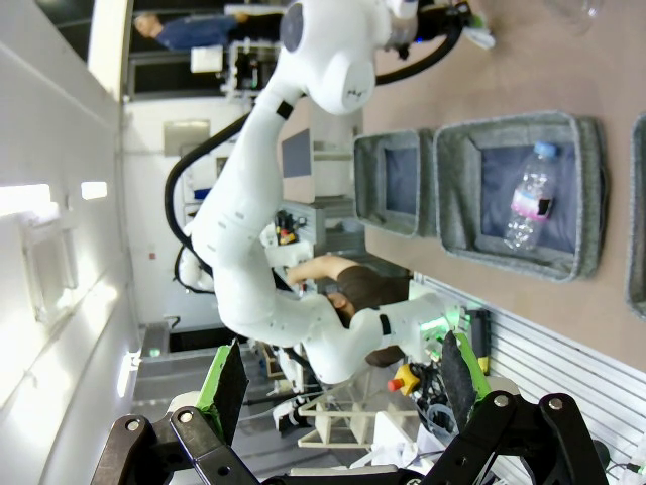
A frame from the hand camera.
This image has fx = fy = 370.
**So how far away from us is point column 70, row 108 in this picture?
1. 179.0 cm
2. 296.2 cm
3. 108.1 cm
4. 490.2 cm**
2.

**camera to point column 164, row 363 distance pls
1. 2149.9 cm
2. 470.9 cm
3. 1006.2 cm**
2.

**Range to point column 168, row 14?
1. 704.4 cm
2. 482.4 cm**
2.

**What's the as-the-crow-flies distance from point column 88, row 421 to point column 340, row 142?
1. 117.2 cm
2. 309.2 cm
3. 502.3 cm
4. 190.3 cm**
2.

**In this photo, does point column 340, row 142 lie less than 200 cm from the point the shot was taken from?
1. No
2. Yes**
2.

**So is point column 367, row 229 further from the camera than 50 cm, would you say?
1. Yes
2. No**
1.

